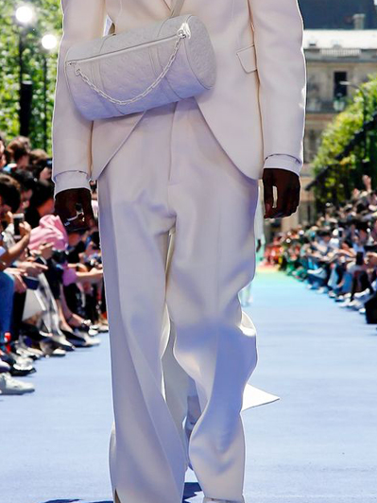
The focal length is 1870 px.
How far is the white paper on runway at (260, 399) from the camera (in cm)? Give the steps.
Edges: (242, 407), (278, 397)
Physical span ≈ 13.8 cm
Apparent span = sqrt((278 - 242)^2 + (407 - 397)^2) = 37 px
Distance from the camera = focal length * physical span / apparent span = 1870 * 13.8 / 37 = 697.5 cm
